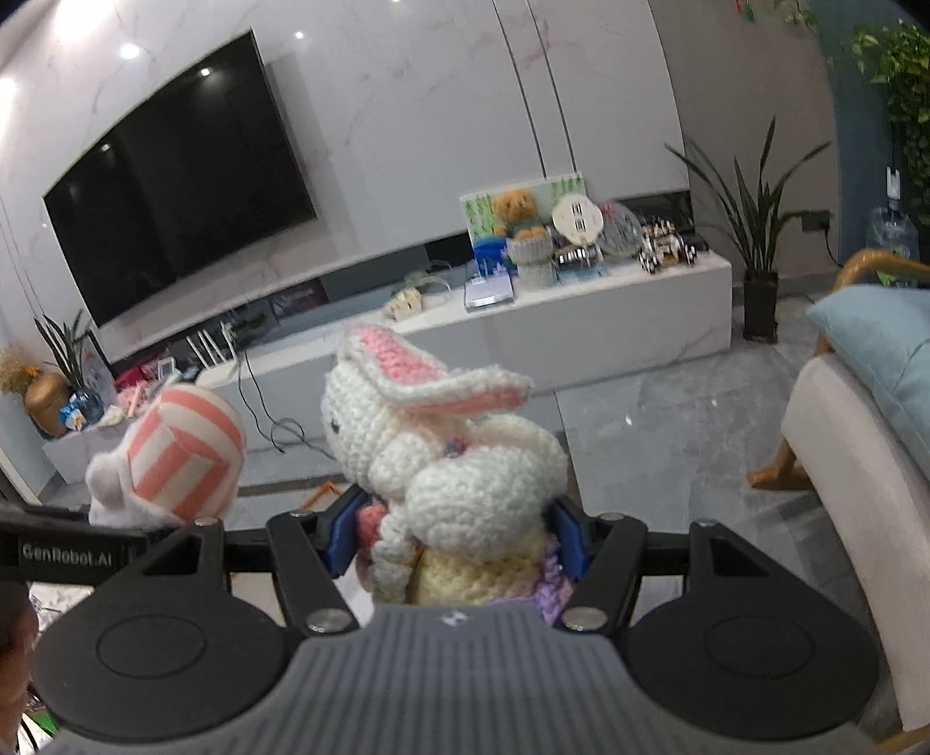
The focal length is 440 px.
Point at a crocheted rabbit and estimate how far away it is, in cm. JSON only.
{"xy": [466, 488], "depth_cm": 9.9}
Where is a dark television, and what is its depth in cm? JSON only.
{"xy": [195, 176], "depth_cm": 111.4}
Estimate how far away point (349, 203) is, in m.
1.287
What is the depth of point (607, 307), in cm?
119.2
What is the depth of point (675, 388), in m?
1.182
